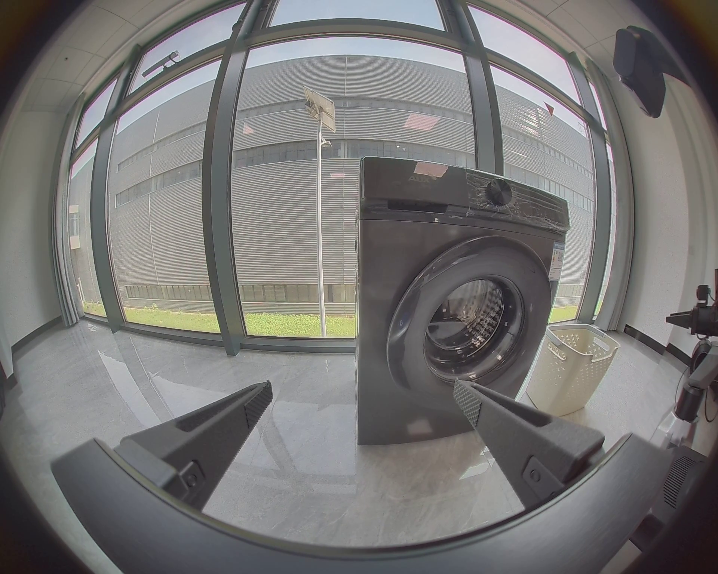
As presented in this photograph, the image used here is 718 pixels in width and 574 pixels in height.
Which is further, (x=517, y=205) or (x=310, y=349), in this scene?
(x=310, y=349)

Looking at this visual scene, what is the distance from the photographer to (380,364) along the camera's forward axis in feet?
1.43

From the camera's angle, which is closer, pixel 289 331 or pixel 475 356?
pixel 475 356

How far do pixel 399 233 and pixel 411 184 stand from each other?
9.4cm

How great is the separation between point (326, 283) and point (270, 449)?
0.80 meters

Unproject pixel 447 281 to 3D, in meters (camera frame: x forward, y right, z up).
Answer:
(0.390, 0.188, 0.010)

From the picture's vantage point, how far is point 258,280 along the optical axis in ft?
3.38

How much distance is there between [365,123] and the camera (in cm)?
81.5

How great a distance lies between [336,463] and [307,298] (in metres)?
0.80

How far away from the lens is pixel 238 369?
894 millimetres

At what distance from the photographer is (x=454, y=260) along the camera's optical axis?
1.228 ft

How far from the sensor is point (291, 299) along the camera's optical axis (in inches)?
41.87

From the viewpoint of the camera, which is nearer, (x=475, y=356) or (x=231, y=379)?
(x=475, y=356)

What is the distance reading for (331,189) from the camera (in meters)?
0.91

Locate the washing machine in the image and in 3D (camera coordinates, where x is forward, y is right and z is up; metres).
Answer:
(450, 299), at (0.436, 0.218, -0.030)

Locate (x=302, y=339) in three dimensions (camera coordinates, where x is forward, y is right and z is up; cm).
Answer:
(111.7, -33.5, -31.9)

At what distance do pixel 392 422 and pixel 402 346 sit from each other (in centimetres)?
29.0

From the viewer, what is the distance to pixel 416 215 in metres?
0.34
